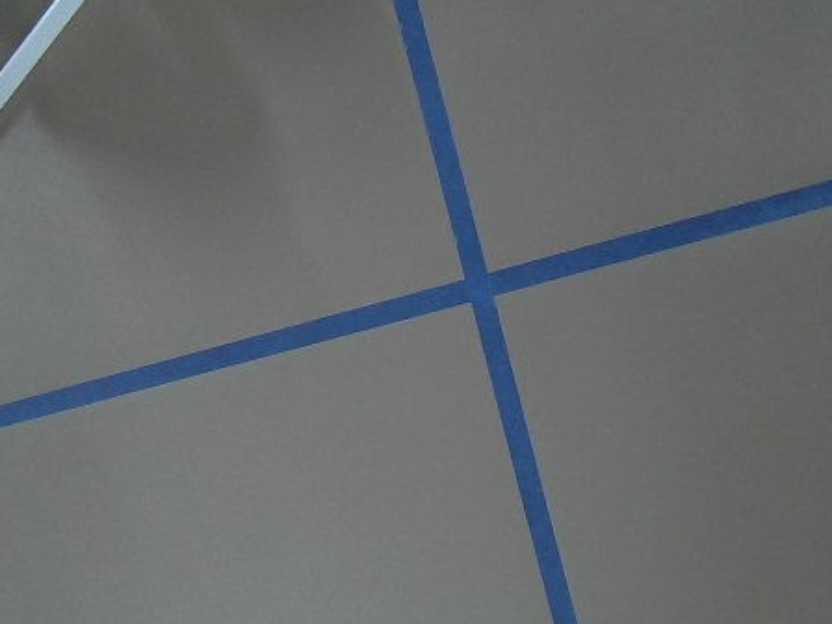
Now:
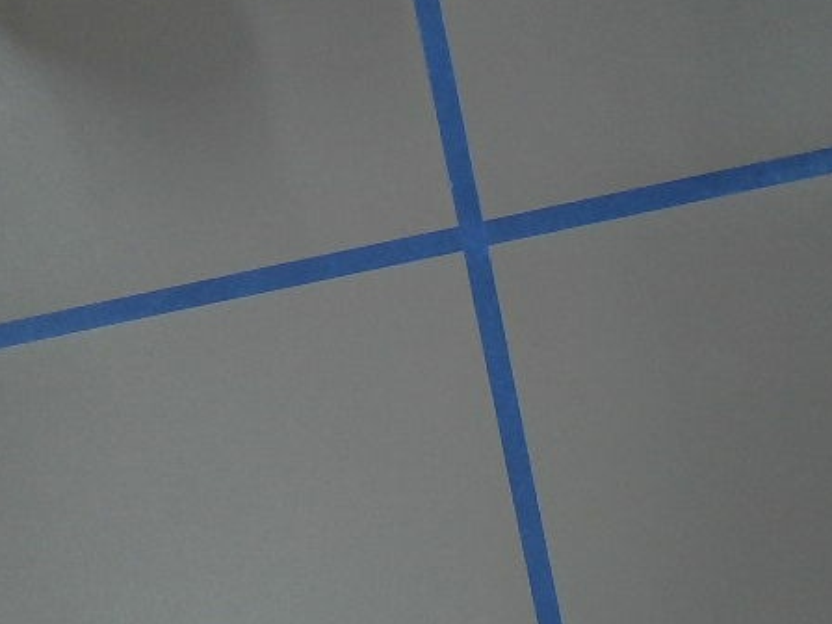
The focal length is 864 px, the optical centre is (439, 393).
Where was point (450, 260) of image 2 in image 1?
[459, 312]
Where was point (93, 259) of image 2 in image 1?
[132, 327]
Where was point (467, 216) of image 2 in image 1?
[472, 269]
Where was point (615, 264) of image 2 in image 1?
[618, 307]
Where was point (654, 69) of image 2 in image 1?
[645, 118]
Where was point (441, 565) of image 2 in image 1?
[466, 601]
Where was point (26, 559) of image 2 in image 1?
[86, 606]
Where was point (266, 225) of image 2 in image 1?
[286, 288]
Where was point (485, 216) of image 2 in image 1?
[490, 268]
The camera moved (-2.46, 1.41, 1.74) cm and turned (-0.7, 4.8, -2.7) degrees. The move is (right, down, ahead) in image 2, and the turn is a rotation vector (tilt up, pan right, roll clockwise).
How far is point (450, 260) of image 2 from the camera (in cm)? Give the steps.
Same point in image 1: (459, 312)
Lens distortion: small
With the camera's turn undone = (459, 312) rotated by (0.7, -4.8, 2.7) degrees = (391, 301)
Disparity in x = 391 - 450 = -59 px
Pixels from centre = 391 - 439 = -48 px
Depth = (focal length · move right - pixels from centre · move ahead) / disparity = (864 · (-2.46) - (-48) · 1.74) / (-59) = (-2125.44 - (-83.52)) / (-59) = -2041.92 / (-59) = 34.6 cm
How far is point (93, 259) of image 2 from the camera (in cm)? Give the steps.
Same point in image 1: (132, 327)
Lens distortion: small
With the camera's turn undone = (132, 327) rotated by (0.7, -4.8, 2.7) degrees = (51, 297)
Disparity in x = 51 - 93 = -42 px
Pixels from centre = 51 - 439 = -388 px
Depth = (focal length · move right - pixels from centre · move ahead) / disparity = (864 · (-2.46) - (-388) · 1.74) / (-42) = (-2125.44 - (-675.12)) / (-42) = -1450.32 / (-42) = 34.5 cm
